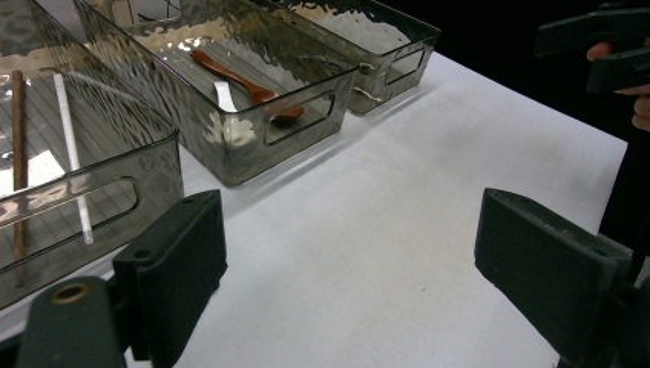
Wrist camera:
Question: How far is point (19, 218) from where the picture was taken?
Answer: 16.2 centimetres, roughly.

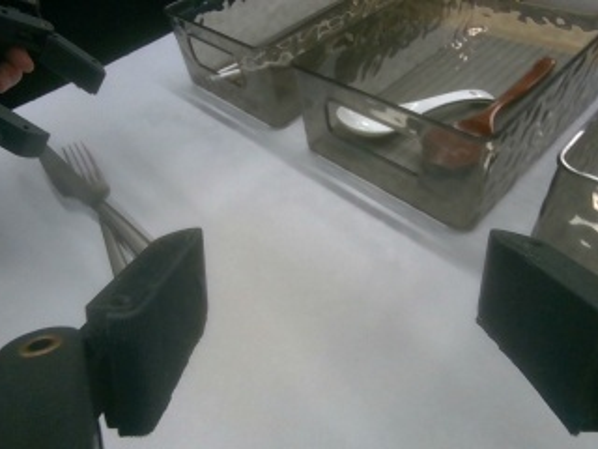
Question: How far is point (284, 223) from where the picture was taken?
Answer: 29.0 centimetres, roughly.

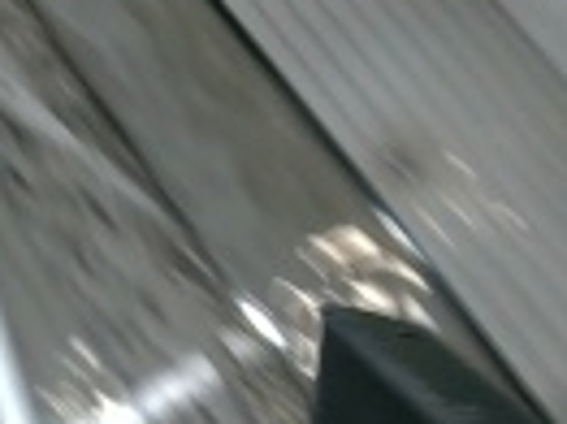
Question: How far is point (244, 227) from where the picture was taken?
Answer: 23.2 centimetres, roughly.

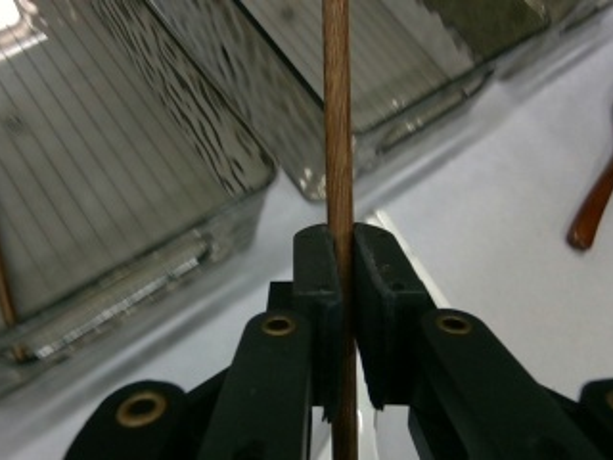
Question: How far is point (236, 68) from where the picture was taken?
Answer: 22.7 centimetres, roughly.

